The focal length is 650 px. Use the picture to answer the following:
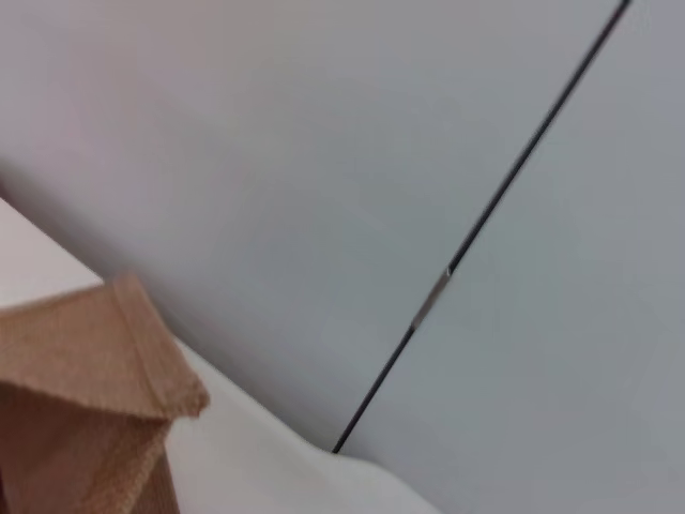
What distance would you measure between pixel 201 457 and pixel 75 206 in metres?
0.235

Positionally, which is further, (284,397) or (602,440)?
(284,397)

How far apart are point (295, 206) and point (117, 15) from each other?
0.537ft

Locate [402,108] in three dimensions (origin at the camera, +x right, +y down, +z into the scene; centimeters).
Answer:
(2.6, -7.3, 31.7)

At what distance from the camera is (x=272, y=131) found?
0.369m

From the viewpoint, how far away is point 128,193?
1.518ft

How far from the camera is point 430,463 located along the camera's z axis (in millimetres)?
402

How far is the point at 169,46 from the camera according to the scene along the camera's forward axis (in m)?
0.387

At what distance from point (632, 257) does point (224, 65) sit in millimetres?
238

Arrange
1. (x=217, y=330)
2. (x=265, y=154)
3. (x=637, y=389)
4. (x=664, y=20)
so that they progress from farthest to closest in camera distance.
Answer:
(x=217, y=330)
(x=265, y=154)
(x=637, y=389)
(x=664, y=20)

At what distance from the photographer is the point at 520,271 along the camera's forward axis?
12.49 inches

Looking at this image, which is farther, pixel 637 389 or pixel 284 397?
pixel 284 397

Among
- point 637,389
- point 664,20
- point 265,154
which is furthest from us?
point 265,154

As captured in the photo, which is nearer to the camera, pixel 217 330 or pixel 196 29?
pixel 196 29

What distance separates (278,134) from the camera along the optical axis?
367 mm

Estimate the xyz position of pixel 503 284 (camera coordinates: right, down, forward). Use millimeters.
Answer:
(77, 13, 325)

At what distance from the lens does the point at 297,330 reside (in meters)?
0.424

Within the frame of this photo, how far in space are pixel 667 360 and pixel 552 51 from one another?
0.146 meters

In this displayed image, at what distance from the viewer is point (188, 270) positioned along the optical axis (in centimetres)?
46.1

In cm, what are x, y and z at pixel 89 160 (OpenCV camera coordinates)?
(-18.8, -7.1, 47.2)

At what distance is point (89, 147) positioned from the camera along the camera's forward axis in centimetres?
46.7

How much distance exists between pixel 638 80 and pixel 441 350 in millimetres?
173

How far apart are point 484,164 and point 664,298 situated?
0.098 meters
